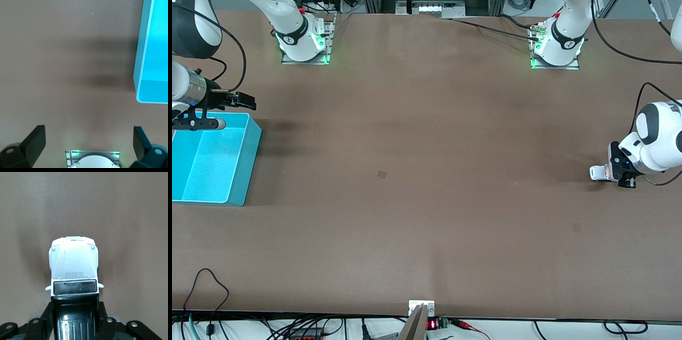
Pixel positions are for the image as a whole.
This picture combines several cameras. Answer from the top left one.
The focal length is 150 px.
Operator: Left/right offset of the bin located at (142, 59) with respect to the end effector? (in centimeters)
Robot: right: 9.4 cm
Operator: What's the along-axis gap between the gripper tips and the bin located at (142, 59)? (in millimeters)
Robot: 138 mm
